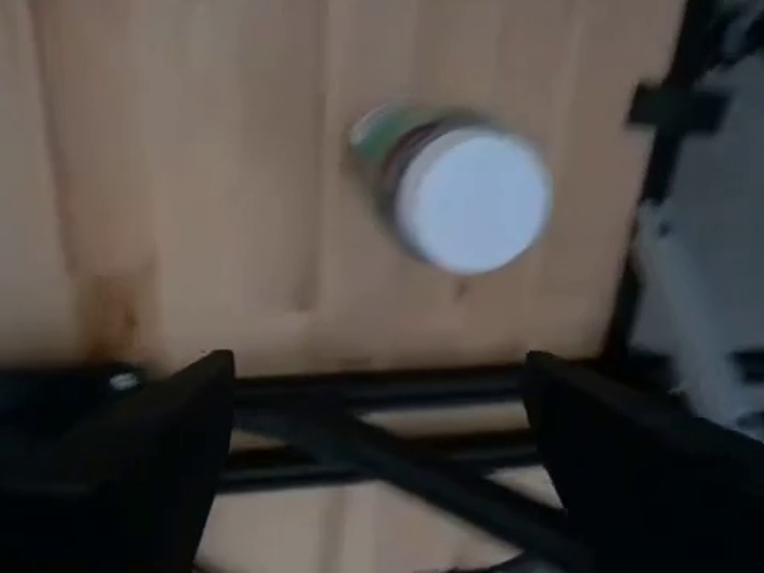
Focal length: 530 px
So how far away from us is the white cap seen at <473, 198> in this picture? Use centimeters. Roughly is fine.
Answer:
It's roughly 19 centimeters from the lens.
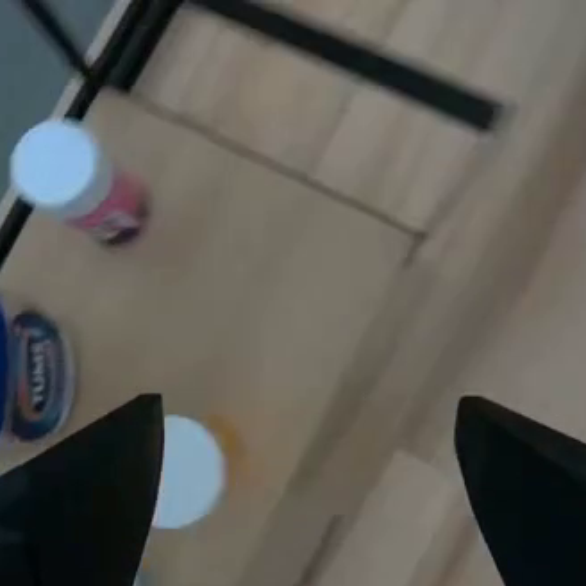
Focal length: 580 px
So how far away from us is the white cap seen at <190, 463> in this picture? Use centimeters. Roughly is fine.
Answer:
It's roughly 23 centimeters from the lens.
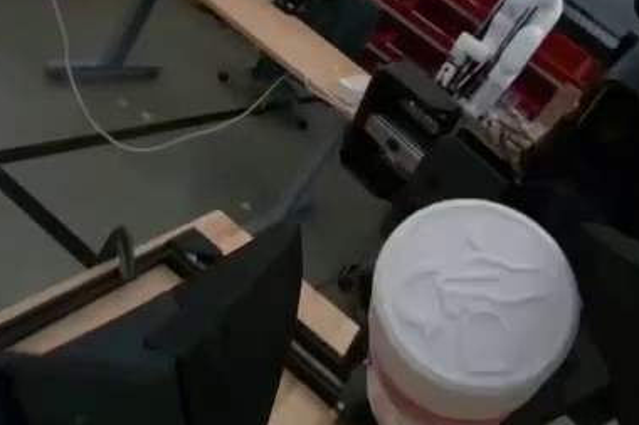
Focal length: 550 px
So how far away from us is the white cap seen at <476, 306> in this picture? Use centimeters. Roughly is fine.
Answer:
It's roughly 11 centimeters from the lens.
